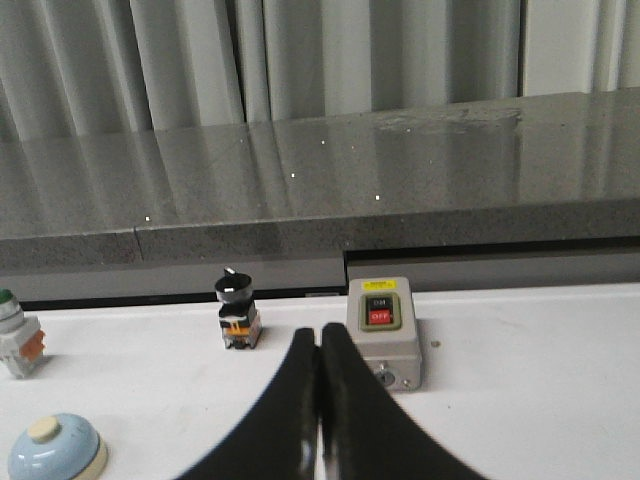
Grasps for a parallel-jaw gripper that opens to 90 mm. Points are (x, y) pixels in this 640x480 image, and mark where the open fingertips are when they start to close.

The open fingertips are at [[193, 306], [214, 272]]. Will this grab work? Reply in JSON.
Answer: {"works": false, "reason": "misses"}

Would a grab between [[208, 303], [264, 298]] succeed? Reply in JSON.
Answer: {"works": true}

